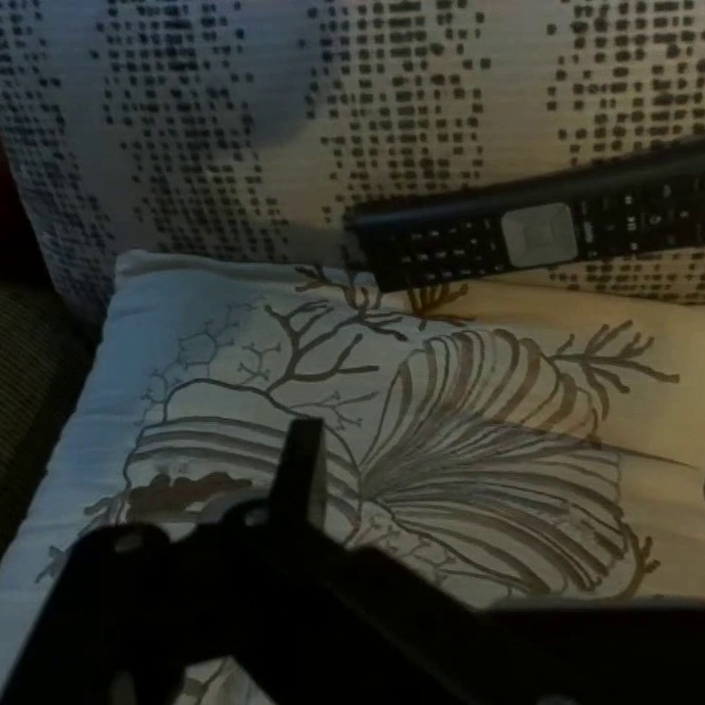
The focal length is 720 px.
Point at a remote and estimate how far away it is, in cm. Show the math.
Pixel: (649, 202)
Opposite edges: (545, 176), (558, 264)
Size in pixels = sqrt((558 - 545)^2 + (264 - 176)^2) = 89 px
True size: about 4.5 cm
Depth = focal length * true size / size in pixels = 720 * 4.5 / 89 = 36.4 cm
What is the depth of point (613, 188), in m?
0.333
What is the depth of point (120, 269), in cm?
45.5
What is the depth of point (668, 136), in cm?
34.1
